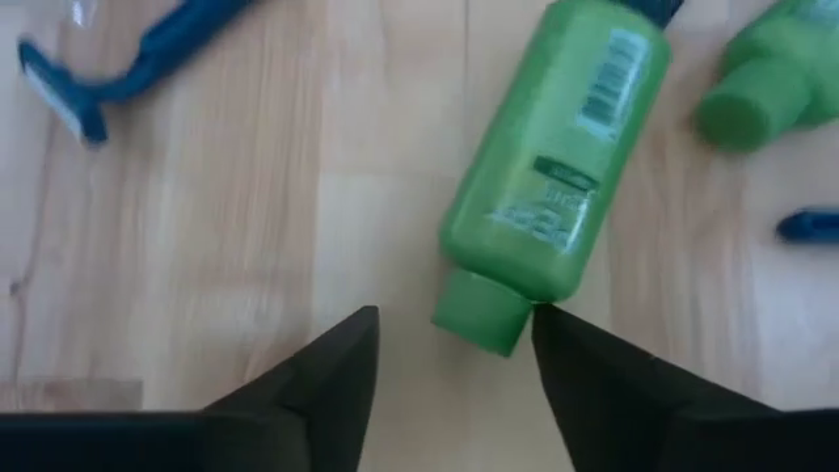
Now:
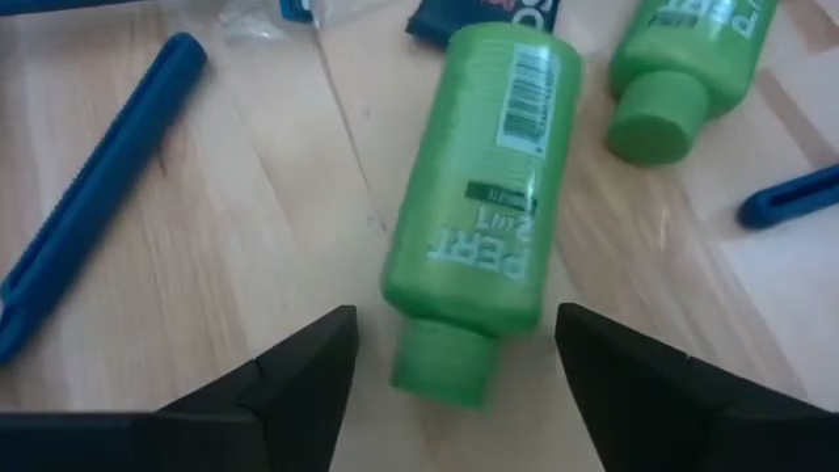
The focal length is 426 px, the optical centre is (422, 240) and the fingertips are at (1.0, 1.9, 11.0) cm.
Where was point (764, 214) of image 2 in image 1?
[806, 232]
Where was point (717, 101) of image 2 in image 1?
[814, 107]
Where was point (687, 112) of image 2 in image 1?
[783, 104]
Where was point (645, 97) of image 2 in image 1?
[750, 80]
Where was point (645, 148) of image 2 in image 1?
[728, 129]
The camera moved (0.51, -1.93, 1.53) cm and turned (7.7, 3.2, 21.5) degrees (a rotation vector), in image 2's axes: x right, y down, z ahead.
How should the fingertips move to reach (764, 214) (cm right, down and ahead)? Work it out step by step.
Match in image 1: (806, 232)
Lens distortion: small
With the camera's turn undone = (806, 232) rotated by (-7.7, -3.2, -21.5) degrees = (743, 159)
Shift in y = 159 − 214 = -55 px
Pixels from centre = 159 − 240 = -81 px
Depth = (focal length × move down − pixels from centre × move ahead) ÷ shift = (426 × (-1.93) − (-81) × 1.53) ÷ (-55) = (-822.18 − (-123.93)) ÷ (-55) = -698.25 ÷ (-55) = 12.7 cm
Right of the camera ≈ 10.4 cm
Down from the camera ≈ -0.8 cm
Offset = (right, down, depth) − fingertips = (10.4, -0.8, 12.7) − (1.0, 1.9, 11.0) = (9.4, -2.7, 1.7) cm
Would closing now pinch that exact spot? no
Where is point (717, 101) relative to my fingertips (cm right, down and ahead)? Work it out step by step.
Match in image 1: (814, 107)
Lens distortion: small
With the camera's turn undone = (814, 107) rotated by (-7.7, -3.2, -21.5) degrees = (697, 54)
Shift in y = 54 − 101 = -47 px
Pixels from centre = 54 − 240 = -186 px
Depth = (focal length × move down − pixels from centre × move ahead) ÷ shift = (426 × (-1.93) − (-186) × 1.53) ÷ (-47) = (-822.18 − (-284.58)) ÷ (-47) = -537.6 ÷ (-47) = 11.4 cm
Right of the camera = (x − centre x) × depth ÷ focal length = (717 − 422) × 11.4 ÷ 426 = 7.9 cm
Down from the camera = (y − centre y) × depth ÷ focal length = (101 − 240) × 11.4 ÷ 426 = -3.7 cm
Offset = (right, down, depth) − fingertips = (7.9, -3.7, 11.4) − (1.0, 1.9, 11.0) = (6.9, -5.6, 0.4) cm
Would closing now pinch that exact spot? no
